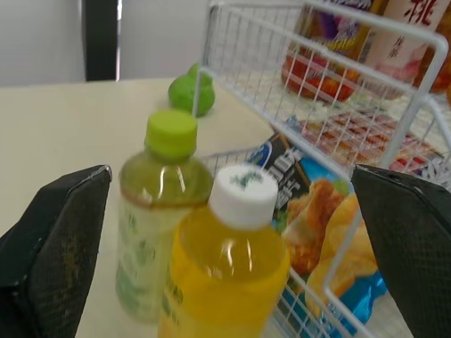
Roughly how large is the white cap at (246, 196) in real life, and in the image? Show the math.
Real span ≈ 3.0 cm
Edge pixels: (212, 189), (274, 203)
Apparent span = √((274 - 212)² + (203 - 189)²) = 64 px
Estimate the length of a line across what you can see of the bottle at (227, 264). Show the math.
Real span ≈ 5.7 cm
Edge pixels: (172, 254), (287, 276)
Apparent span = √((287 - 172)² + (276 - 254)²) = 117 px
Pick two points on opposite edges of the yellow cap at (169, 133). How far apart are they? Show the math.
Real span ≈ 2.9 cm
Edge pixels: (146, 132), (196, 135)
Apparent span = √((196 - 146)² + (135 - 132)²) = 50 px
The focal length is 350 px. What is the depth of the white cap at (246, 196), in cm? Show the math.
Distance from the camera = focal length · real span / apparent span = 350 · 3.0 / 64 = 16.4 cm
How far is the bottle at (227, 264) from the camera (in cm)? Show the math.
Distance from the camera = focal length · real span / apparent span = 350 · 5.7 / 117 = 17.1 cm
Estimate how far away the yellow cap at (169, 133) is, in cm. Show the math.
Distance from the camera = focal length · real span / apparent span = 350 · 2.9 / 50 = 20.3 cm
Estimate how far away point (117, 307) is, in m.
0.279
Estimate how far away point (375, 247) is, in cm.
9.0
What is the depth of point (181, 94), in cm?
54.5
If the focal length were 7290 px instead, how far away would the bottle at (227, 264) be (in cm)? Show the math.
Distance from the camera = focal length · real span / apparent span = 7290 · 5.7 / 117 = 355.2 cm
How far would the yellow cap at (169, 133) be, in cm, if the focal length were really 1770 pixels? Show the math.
Distance from the camera = focal length · real span / apparent span = 1770 · 2.9 / 50 = 102.7 cm
